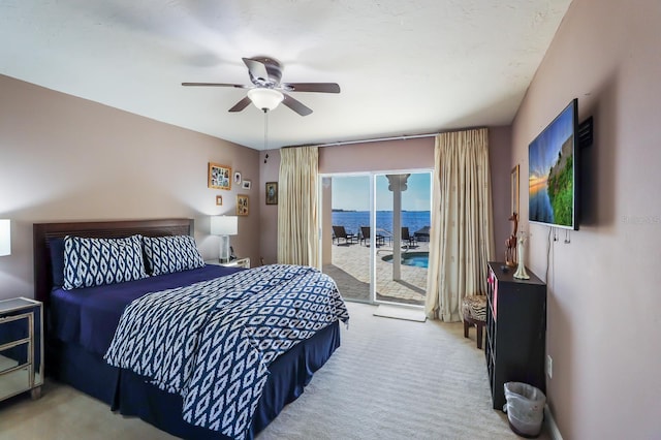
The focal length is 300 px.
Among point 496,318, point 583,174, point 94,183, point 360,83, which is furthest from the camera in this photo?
point 94,183

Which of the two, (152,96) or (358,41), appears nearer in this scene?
(358,41)

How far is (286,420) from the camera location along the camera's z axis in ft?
6.95

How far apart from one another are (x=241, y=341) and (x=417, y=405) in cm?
147

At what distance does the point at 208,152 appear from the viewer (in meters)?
4.55

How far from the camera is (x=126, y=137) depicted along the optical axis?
3486 millimetres

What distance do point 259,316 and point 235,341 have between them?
0.26m

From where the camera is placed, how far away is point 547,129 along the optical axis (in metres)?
1.81

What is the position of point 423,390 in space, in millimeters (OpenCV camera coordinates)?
(765, 1400, 2488)

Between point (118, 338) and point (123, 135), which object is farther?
point (123, 135)

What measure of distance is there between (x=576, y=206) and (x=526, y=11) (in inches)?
46.2

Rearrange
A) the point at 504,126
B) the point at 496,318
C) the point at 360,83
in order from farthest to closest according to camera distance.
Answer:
1. the point at 504,126
2. the point at 360,83
3. the point at 496,318

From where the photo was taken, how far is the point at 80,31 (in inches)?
77.2

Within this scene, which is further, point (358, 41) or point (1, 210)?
point (1, 210)

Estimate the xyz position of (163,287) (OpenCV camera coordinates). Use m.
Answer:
(-1.47, 0.60, 2.68)

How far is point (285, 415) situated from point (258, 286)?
0.96 meters

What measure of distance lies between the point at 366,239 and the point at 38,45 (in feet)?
13.7

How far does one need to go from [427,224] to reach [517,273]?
221 centimetres

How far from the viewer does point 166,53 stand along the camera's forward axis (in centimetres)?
221

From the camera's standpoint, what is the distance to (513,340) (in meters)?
2.21

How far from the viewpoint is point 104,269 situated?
278 centimetres

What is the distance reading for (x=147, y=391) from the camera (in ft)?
6.79

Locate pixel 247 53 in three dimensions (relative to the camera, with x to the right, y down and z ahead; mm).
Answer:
(-602, -1208, 2201)
